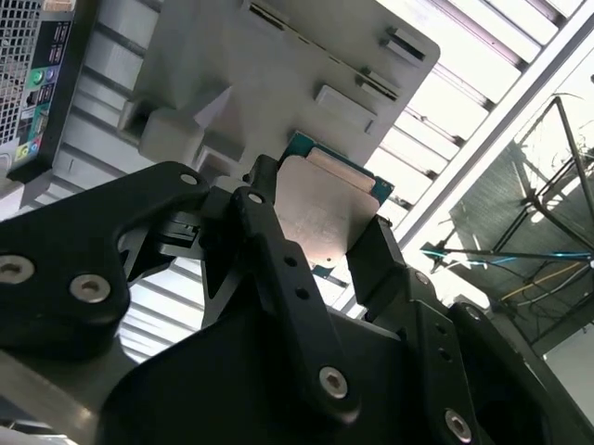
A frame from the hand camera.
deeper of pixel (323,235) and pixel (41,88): pixel (41,88)
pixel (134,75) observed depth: 12.7 inches
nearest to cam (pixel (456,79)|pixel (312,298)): pixel (312,298)
